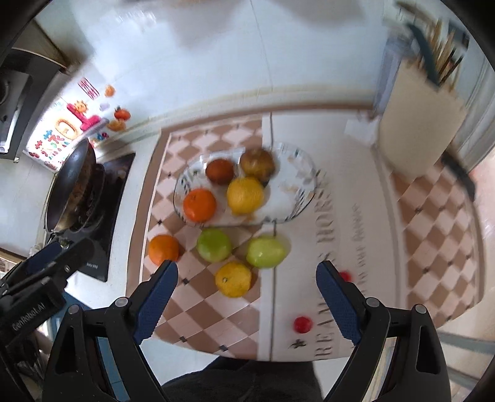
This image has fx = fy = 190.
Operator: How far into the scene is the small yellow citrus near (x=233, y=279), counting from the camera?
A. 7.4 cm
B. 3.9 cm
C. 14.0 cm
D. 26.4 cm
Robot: D.
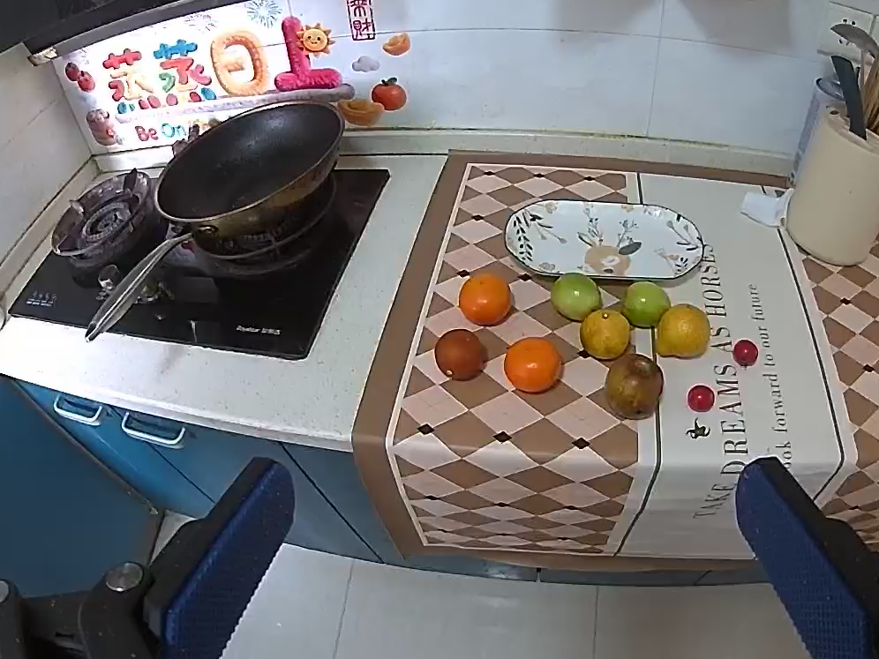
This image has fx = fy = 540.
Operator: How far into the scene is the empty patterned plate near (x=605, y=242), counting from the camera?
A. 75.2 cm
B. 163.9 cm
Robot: A.
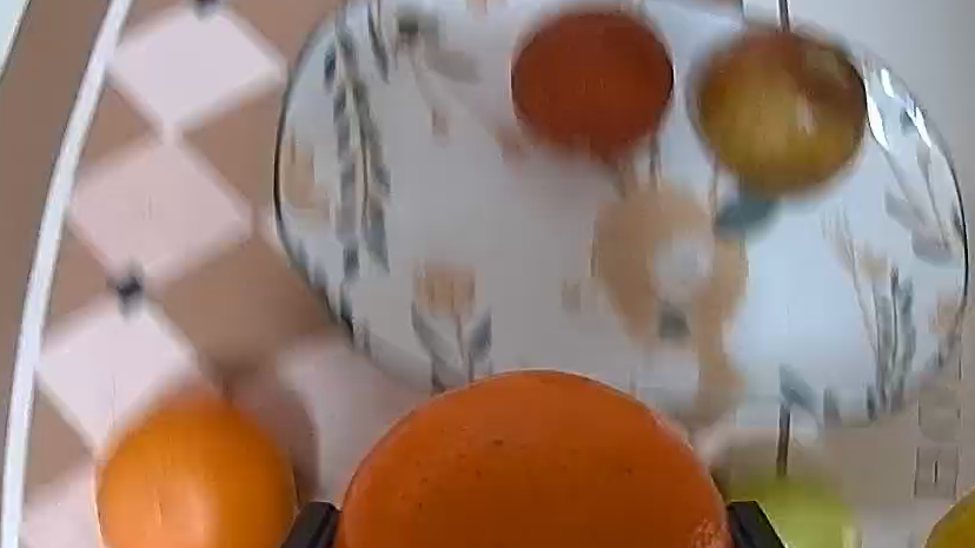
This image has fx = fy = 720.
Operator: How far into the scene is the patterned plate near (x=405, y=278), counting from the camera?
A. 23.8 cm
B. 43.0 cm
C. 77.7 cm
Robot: A.
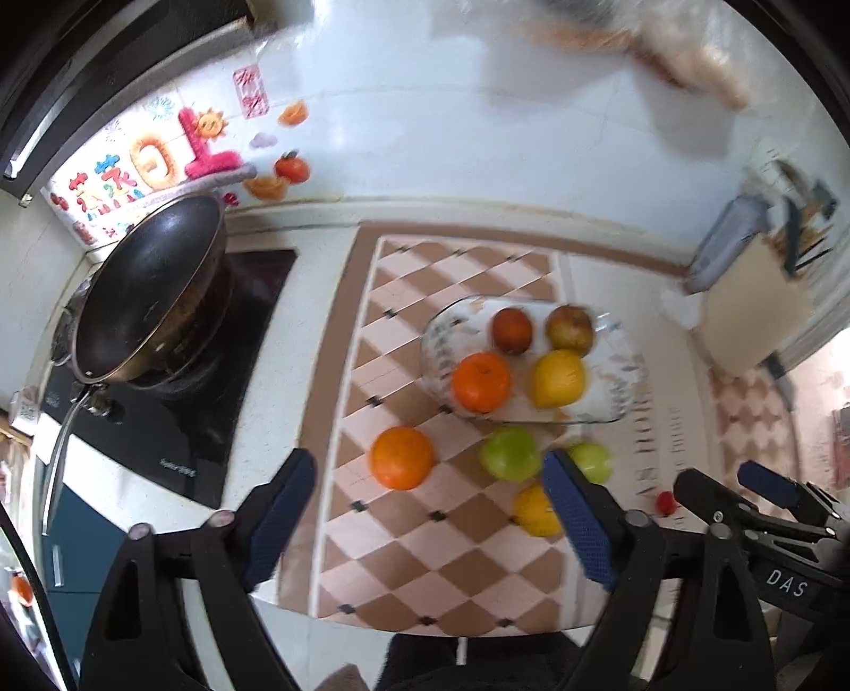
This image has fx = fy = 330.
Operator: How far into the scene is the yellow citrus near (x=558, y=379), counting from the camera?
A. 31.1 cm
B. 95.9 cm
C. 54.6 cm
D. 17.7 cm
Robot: A.
